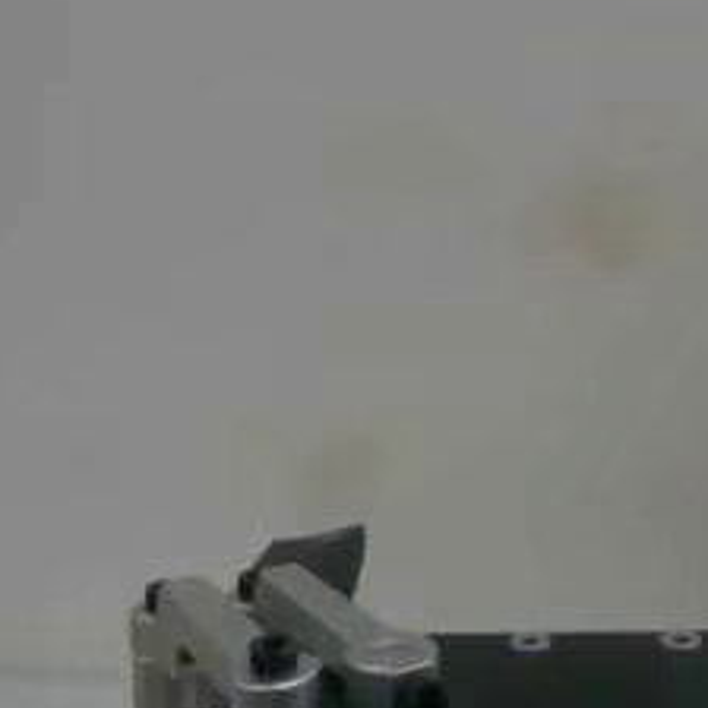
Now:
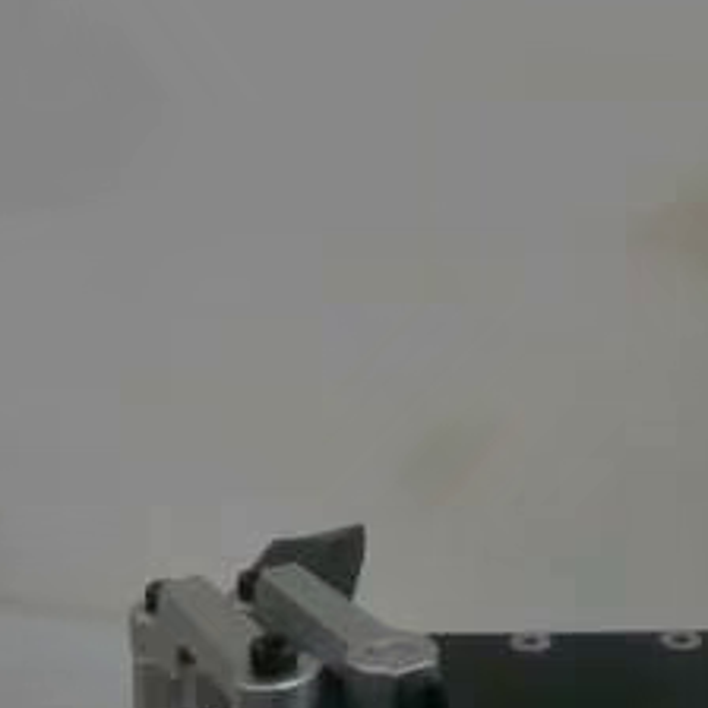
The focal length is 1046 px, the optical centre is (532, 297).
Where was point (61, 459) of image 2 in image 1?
out of view
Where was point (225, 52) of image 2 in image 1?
[76, 57]
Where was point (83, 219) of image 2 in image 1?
out of view
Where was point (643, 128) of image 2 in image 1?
[520, 117]
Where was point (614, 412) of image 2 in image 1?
[509, 411]
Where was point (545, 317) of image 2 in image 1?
[431, 317]
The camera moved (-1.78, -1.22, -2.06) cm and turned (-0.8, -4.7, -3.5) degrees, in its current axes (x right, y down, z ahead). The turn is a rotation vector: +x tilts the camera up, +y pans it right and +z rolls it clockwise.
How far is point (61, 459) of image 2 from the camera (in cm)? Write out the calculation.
Same point in image 1: out of view, so can't triangulate
Depth ≈ 69.9 cm
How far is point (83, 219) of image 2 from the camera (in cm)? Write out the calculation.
Same point in image 1: out of view, so can't triangulate
Depth ≈ 69.3 cm
